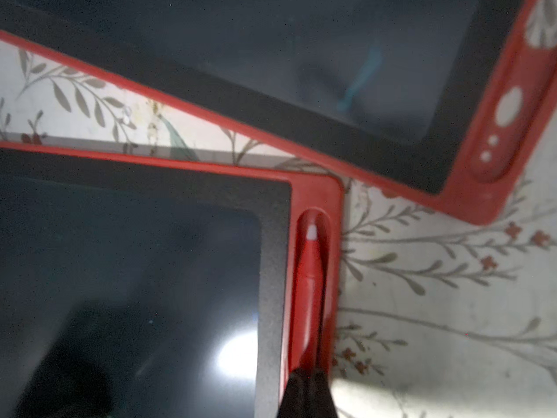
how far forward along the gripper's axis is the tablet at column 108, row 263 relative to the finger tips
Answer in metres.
Close to 0.03 metres.

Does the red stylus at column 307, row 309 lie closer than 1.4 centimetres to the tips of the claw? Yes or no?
no

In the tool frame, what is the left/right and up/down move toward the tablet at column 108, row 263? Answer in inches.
You'd move 3 inches left and 1 inch up.

